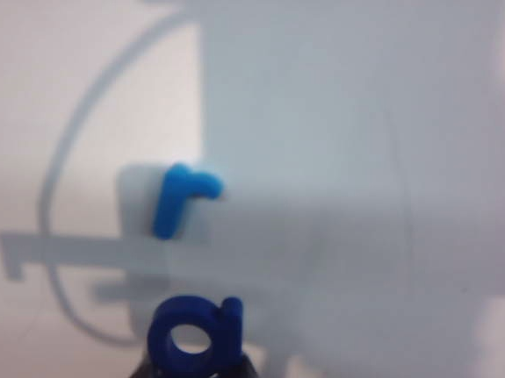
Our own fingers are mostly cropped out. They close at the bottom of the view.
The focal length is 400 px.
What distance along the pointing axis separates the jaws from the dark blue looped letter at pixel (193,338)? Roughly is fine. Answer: Roughly 0.03m.
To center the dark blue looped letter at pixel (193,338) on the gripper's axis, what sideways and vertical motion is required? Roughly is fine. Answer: 0.01m to the left and 0.03m down.
